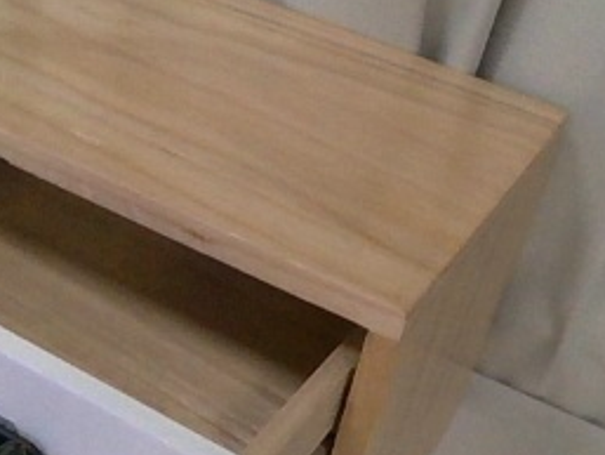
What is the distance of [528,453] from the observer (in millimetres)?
575

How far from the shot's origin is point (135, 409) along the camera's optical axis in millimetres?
248

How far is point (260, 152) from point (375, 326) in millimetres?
108

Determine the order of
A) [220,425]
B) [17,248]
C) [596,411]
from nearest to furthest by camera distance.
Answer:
[220,425], [17,248], [596,411]

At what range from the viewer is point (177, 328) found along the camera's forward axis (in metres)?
0.396

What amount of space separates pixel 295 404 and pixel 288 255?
50 millimetres

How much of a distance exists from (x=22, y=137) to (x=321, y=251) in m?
0.118

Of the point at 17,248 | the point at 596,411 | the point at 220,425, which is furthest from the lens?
the point at 596,411

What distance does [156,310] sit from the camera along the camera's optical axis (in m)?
0.405

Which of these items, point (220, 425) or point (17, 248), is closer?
point (220, 425)

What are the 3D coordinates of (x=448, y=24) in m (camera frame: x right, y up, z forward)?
(0.083, 0.114, 0.531)

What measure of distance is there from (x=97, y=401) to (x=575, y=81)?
361mm

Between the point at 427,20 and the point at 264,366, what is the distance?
9.77 inches

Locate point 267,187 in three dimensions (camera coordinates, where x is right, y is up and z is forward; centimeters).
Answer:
(-1.3, 1.5, 35.2)

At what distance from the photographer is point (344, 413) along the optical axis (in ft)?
1.040

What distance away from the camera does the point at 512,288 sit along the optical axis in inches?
23.06

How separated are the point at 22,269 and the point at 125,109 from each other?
0.087 m

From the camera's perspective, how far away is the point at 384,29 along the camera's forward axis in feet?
1.794

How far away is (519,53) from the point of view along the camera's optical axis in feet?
1.726

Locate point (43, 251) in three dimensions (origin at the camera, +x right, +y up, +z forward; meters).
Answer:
(-0.117, -0.011, 0.427)

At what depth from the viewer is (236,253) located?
1.035 ft

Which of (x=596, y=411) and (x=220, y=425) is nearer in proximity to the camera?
(x=220, y=425)
